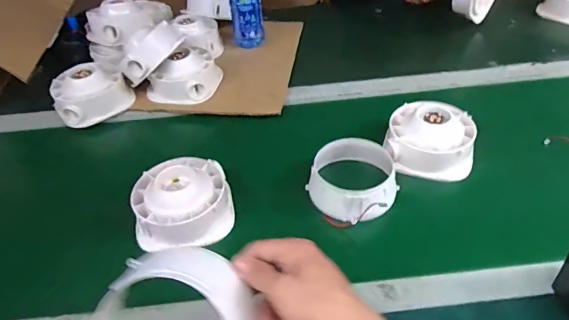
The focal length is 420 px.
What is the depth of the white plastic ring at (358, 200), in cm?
60.9
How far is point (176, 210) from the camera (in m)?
0.576
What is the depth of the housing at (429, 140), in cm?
66.4
